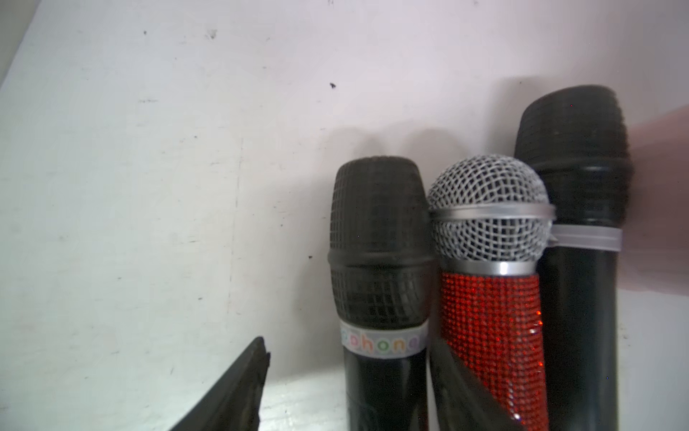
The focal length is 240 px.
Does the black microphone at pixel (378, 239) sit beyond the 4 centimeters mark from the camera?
yes
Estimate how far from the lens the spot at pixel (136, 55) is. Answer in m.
The spot at pixel (136, 55) sits about 0.126 meters away.
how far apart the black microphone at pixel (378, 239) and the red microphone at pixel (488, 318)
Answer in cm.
Around 5.2 centimeters.
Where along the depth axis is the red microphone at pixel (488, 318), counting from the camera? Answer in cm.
Looks like 9.4 centimeters.
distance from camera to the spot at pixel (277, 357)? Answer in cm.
Depth: 11.9 centimeters.
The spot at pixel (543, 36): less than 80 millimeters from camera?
no
